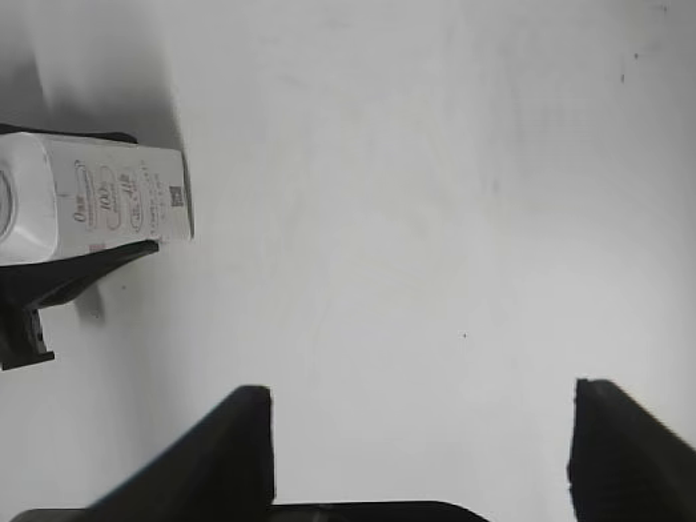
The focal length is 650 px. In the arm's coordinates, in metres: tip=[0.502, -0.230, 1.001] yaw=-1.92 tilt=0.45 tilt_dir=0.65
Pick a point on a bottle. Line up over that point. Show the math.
Bottle: at (77, 196)
Spot straight below the gripper: (578, 269)
Error right in the picture ≈ -0.214 m
Error up in the picture ≈ 0.036 m
Picture right, in the arm's axes = (cos(yaw), sin(yaw)) = (cos(-1.92), sin(-1.92)) = (-0.342, -0.940)
Picture up, in the arm's axes = (-sin(yaw), cos(yaw)) = (0.940, -0.342)
Move = error right × picture right + error up × picture up = -0.214 × (-0.342, -0.940) + 0.036 × (0.940, -0.342) = (0.107, 0.189) m
New position = tip + move = (0.502, -0.230) + (0.107, 0.189) = (0.609, -0.041) m
Distance to move = √(0.107² + 0.189²) = 0.217 m
Lined up to begin with (within 0.02 m)? 0.217 ≥ 0.02, so no
